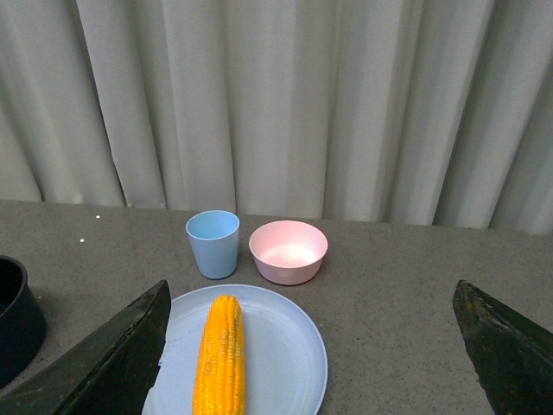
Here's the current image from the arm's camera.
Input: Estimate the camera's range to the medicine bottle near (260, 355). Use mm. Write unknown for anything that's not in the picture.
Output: unknown
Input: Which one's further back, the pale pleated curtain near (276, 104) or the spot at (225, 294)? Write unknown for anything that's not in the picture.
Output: the pale pleated curtain near (276, 104)
